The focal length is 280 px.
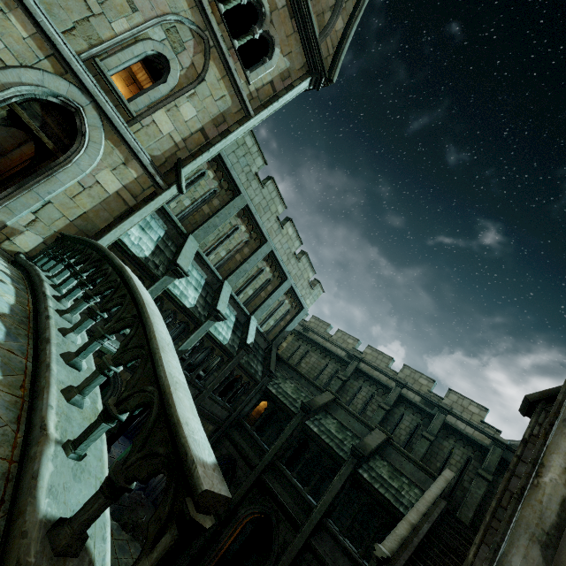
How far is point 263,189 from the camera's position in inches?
597

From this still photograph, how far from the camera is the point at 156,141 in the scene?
9.23 m

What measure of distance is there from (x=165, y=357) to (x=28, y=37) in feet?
29.5

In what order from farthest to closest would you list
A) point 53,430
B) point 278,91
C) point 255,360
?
point 255,360 → point 278,91 → point 53,430

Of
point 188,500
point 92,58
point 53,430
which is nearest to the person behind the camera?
point 188,500

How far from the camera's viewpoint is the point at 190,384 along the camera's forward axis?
47.6 feet

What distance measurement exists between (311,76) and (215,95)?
4.71 meters

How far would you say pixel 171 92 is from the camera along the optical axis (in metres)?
9.16

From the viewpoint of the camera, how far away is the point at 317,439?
49.1 feet

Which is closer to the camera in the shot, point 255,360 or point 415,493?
point 415,493

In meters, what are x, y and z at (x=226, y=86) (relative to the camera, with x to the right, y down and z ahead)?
(-2.01, -7.05, 10.14)

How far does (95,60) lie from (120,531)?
17.7 meters

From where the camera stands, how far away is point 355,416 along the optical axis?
1611 cm

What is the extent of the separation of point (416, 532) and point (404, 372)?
10.3m

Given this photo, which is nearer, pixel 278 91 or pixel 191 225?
pixel 278 91

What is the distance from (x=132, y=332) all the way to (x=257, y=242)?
13235 millimetres

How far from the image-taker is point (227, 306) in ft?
53.2

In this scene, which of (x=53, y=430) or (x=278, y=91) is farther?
(x=278, y=91)

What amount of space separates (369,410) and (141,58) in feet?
69.7

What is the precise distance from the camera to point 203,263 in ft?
47.3

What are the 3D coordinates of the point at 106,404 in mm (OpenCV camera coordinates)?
(-1650, 1137, 2646)

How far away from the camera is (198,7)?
8.84 m

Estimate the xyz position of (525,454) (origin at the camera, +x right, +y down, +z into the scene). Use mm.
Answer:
(5123, 3612, 5973)
